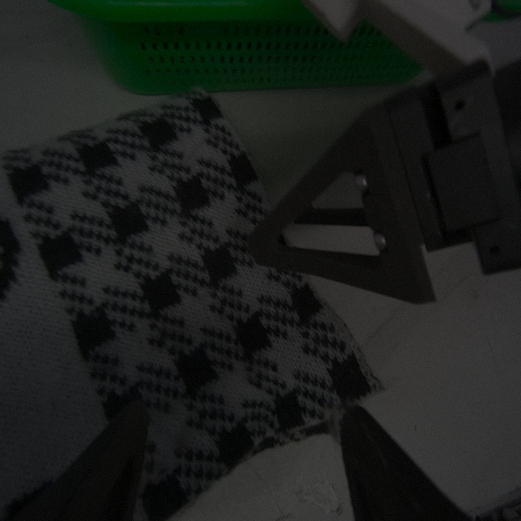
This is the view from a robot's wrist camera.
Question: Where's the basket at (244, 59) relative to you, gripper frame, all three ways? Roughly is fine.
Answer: left 4 millimeters, then up 113 millimeters, then forward 199 millimeters

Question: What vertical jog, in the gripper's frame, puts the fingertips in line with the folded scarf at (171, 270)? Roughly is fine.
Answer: up 4 millimeters

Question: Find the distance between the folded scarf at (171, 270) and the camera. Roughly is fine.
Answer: around 171 millimeters

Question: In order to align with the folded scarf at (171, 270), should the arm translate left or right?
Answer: left

